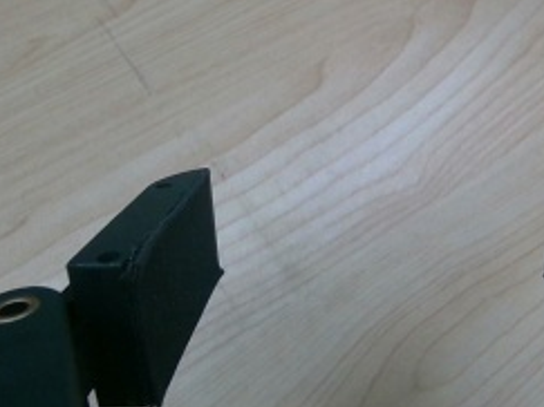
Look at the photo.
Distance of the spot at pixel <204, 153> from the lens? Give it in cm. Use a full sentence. In this image, the depth of the spot at pixel <204, 153> is roughly 20 centimetres.
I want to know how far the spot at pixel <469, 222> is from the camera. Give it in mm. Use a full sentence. The range from the camera to the spot at pixel <469, 222> is 164 millimetres.
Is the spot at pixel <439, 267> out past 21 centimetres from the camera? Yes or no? no
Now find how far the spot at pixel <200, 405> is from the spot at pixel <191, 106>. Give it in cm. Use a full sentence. Measured point to point, the spot at pixel <191, 106> and the spot at pixel <200, 405> are 12 centimetres apart.
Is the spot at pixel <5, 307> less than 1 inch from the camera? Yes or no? no
